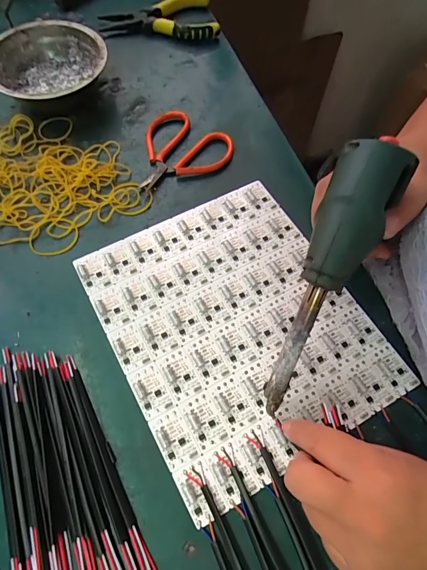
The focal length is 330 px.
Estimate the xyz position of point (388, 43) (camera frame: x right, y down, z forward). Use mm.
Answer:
(421, -580, 868)

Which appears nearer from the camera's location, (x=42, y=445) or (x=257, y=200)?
(x=42, y=445)

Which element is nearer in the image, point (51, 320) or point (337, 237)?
point (337, 237)

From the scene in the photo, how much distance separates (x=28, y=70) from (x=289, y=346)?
0.42m

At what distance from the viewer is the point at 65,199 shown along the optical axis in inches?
13.17

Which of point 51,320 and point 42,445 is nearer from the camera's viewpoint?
point 42,445

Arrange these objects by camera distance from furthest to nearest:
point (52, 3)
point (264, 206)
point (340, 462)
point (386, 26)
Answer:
1. point (386, 26)
2. point (52, 3)
3. point (264, 206)
4. point (340, 462)

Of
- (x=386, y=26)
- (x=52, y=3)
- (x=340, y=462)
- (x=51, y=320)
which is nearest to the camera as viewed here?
(x=340, y=462)

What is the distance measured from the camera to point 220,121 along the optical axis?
15.20 inches

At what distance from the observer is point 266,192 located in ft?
1.14

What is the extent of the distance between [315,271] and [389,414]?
0.14 m

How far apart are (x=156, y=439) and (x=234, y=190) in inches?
9.63

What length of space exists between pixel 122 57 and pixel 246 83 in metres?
0.15

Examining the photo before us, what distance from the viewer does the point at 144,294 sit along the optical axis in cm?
29.4

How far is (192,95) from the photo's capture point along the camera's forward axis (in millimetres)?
403

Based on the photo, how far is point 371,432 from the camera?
0.812 ft

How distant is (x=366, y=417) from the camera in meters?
0.25

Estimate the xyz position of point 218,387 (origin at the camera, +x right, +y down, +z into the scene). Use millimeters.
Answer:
(3, 83, 258)

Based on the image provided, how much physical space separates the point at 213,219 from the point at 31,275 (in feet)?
0.58

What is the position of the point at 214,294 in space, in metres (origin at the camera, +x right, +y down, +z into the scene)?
(0.000, 0.010, 0.295)

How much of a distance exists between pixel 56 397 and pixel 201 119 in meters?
0.33

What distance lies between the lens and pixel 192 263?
0.31 meters

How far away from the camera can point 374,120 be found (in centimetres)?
103.1
